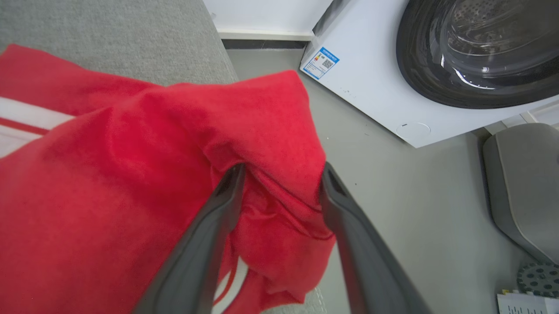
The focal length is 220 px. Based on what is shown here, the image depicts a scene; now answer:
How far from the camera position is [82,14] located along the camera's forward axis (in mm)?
147

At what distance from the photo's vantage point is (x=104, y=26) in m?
0.151

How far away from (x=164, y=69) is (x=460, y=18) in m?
0.618

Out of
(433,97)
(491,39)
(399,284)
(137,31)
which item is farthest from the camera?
(433,97)

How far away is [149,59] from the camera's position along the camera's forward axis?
0.526ft

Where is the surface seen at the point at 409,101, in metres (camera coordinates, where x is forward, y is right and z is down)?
(0.664, 0.410, -0.168)

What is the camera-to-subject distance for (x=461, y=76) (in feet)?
1.684

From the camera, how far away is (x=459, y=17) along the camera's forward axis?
1.486 feet

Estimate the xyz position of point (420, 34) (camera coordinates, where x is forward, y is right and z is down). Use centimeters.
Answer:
(49.8, 33.9, -28.8)

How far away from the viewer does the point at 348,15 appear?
53.7 cm

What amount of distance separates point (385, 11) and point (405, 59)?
0.130 meters

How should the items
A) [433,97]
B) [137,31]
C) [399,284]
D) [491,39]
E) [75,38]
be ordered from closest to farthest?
[399,284] → [75,38] → [137,31] → [491,39] → [433,97]

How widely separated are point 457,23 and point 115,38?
2.114 ft

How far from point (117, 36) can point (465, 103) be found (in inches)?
30.23

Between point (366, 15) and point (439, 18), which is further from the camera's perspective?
point (366, 15)

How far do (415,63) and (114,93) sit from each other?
2.166ft

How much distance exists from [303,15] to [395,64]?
11.77 inches

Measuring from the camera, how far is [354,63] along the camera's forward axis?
62.4cm

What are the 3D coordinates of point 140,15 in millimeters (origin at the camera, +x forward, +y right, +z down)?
(171, -113, -115)

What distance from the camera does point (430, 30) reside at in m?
0.485

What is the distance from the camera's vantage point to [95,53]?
14.2cm

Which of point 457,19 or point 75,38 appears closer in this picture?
point 75,38

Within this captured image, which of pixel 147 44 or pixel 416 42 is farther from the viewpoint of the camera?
pixel 416 42
